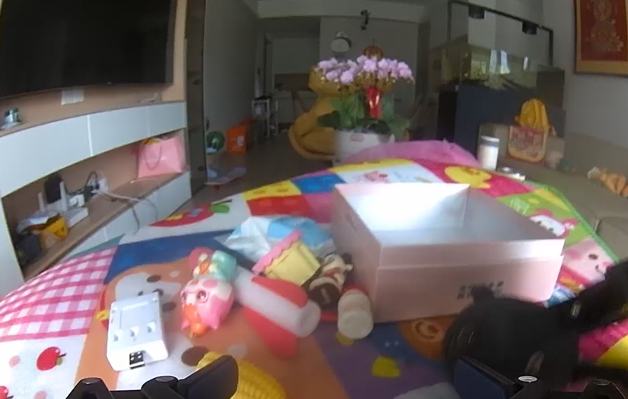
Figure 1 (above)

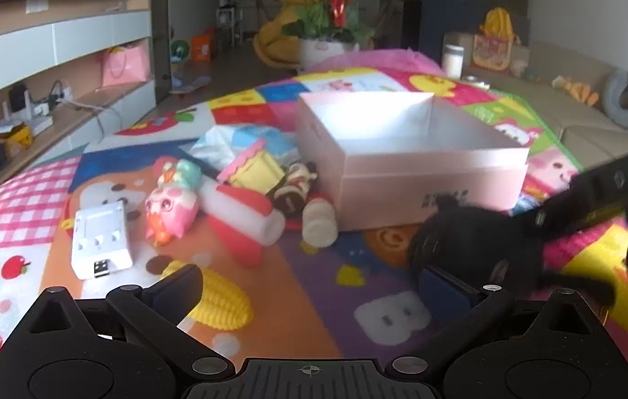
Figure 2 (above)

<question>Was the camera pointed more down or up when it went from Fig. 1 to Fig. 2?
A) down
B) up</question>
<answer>A</answer>
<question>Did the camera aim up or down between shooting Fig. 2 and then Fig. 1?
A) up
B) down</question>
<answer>A</answer>
